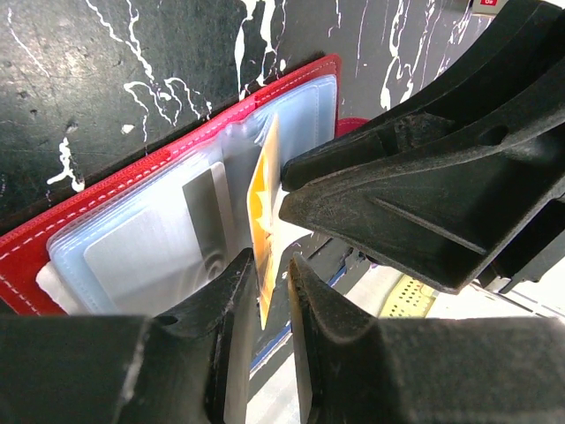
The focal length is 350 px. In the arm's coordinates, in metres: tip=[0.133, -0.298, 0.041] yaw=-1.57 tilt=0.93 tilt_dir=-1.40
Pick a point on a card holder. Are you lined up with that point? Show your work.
Card holder: at (146, 249)
Going straight down, the gripper lands at: (264, 254)
Offset right in the image: about -0.043 m
Offset up in the image: about 0.031 m
Image right, in the arm's axes = (cos(yaw), sin(yaw)) = (cos(-1.57), sin(-1.57)) = (0.001, -1.000)
Image up, in the arm's axes = (-sin(yaw), cos(yaw)) = (1.000, 0.001)
Move = offset right * image right + offset up * image up = -0.043 * (0.001, -1.000) + 0.031 * (1.000, 0.001) = (0.031, 0.043) m
Goal = tip + move = (0.133, -0.298) + (0.031, 0.043) = (0.164, -0.255) m
Length of the move = sqrt(0.031^2 + 0.043^2) = 0.053 m
Lined up (within 0.02 m)? 0.053 >= 0.02, so no
